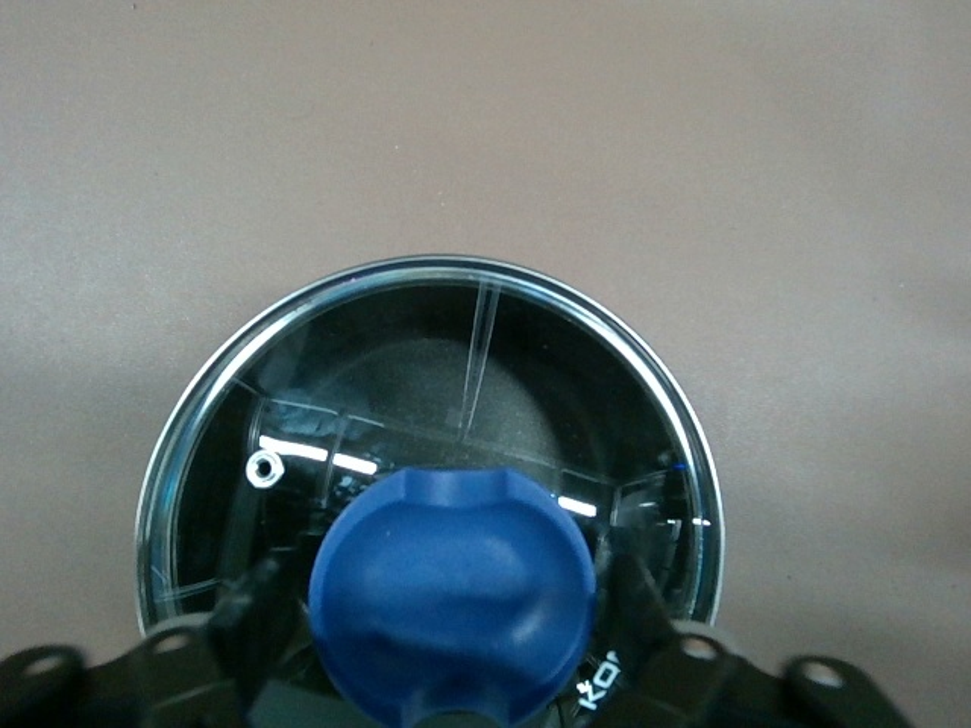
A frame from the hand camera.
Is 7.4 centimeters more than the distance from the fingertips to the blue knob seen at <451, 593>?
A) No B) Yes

B) Yes

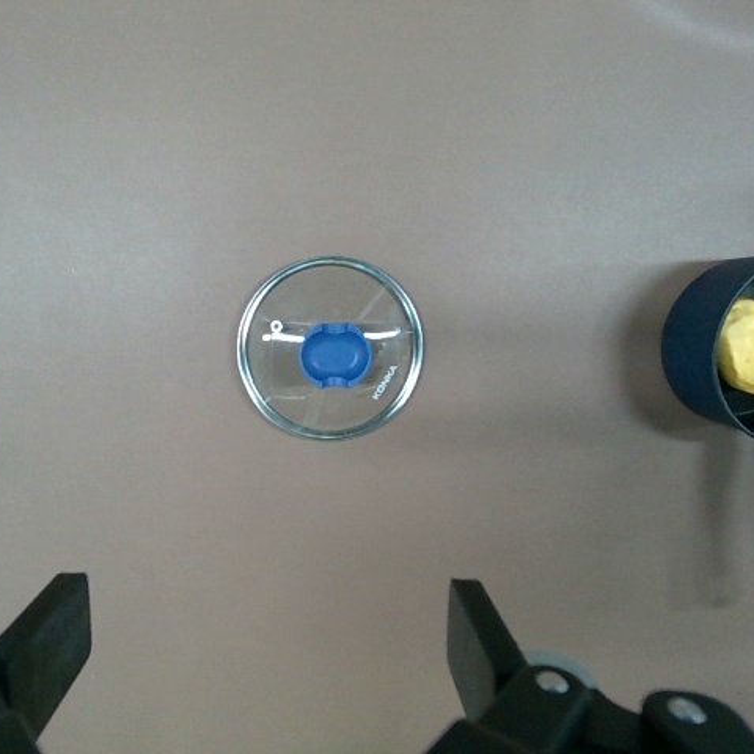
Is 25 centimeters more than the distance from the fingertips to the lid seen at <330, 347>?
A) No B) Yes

A) No

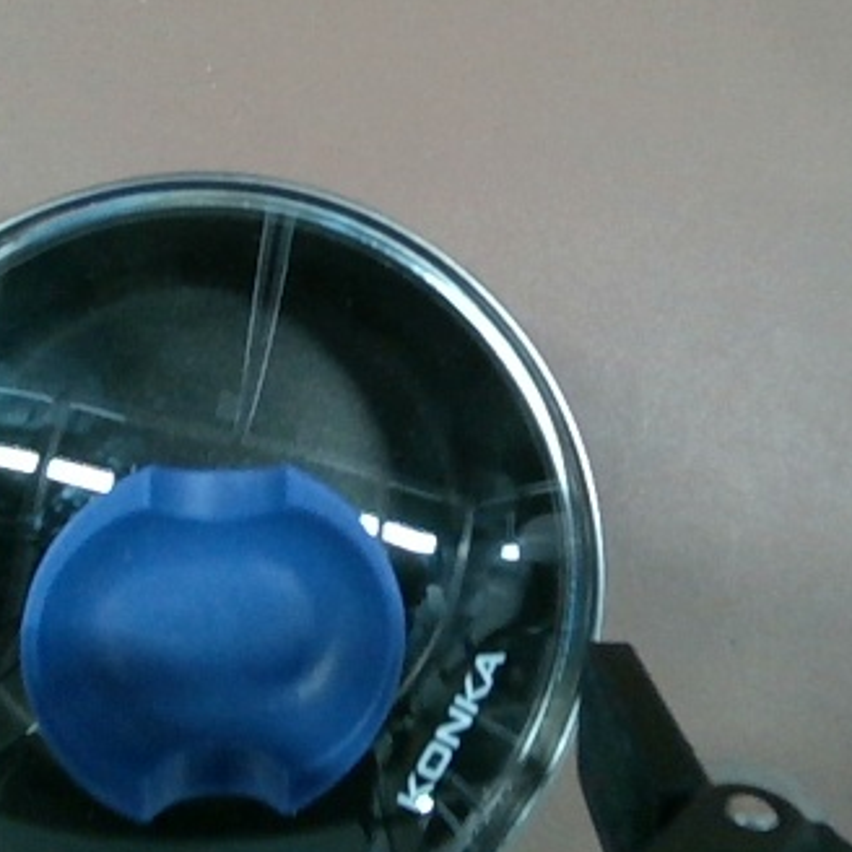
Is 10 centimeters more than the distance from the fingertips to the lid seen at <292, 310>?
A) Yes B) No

B) No

